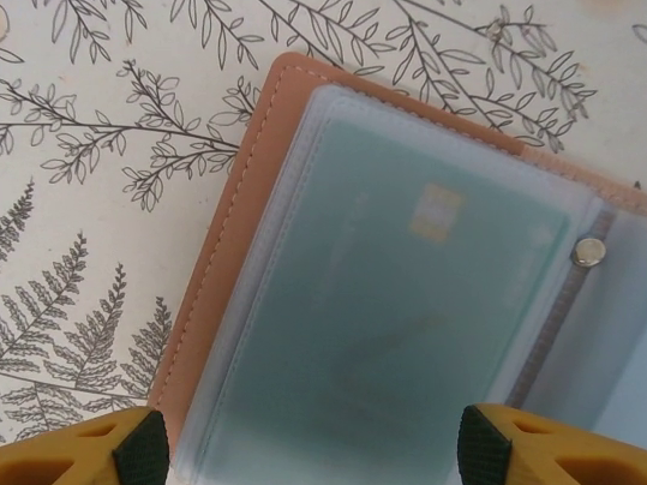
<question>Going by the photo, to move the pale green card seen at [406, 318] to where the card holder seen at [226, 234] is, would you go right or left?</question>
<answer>Left</answer>
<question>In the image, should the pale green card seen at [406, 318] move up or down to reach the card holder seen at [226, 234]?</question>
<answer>Up</answer>
